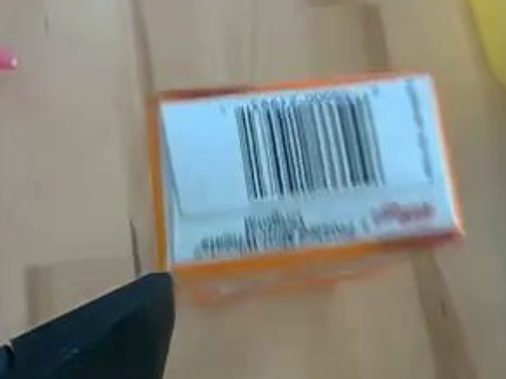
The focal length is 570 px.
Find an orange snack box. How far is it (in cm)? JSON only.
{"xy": [298, 181], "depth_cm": 12.7}
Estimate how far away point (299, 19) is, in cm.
28.2
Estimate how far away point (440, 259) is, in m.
0.26
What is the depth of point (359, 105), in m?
0.13
